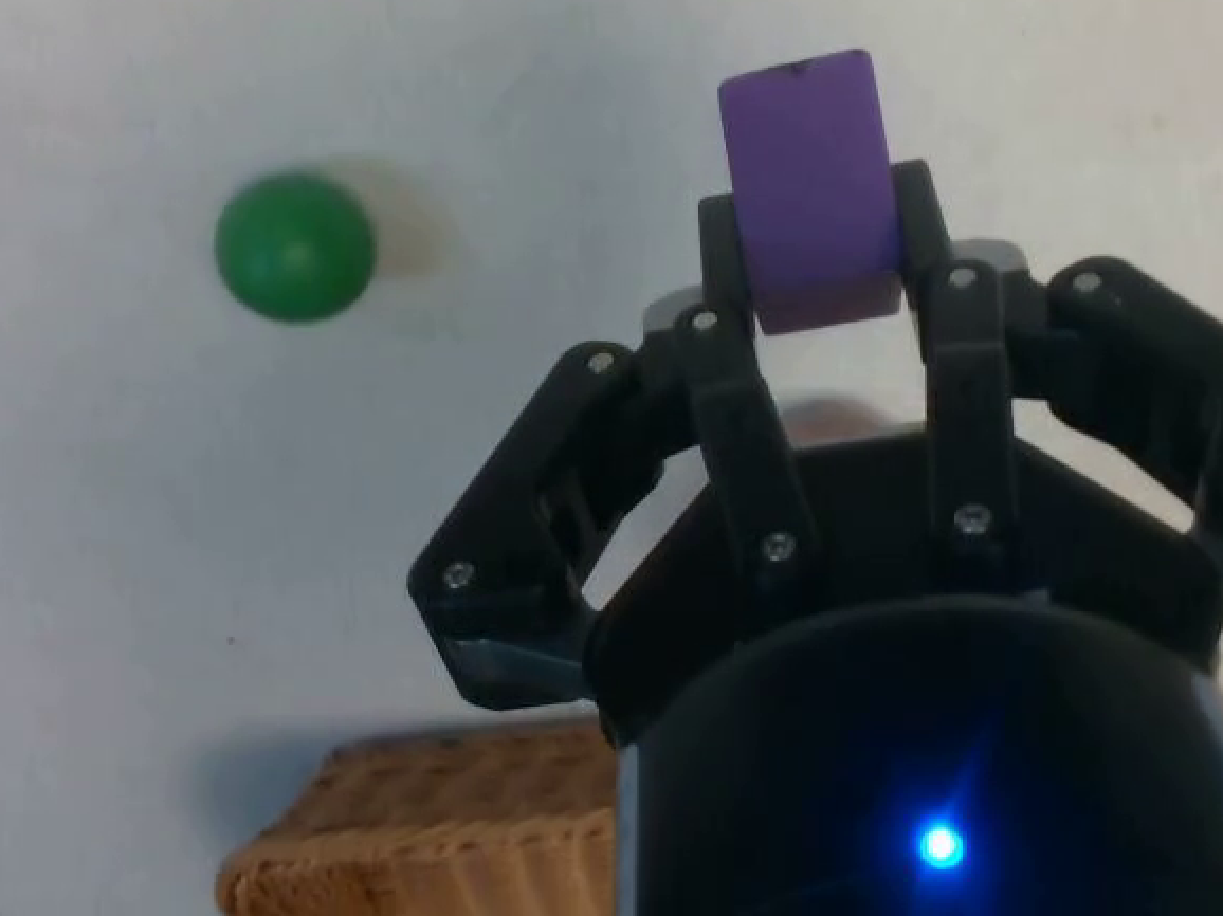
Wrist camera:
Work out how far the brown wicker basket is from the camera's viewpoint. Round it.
19 inches
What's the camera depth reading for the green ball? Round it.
14 inches
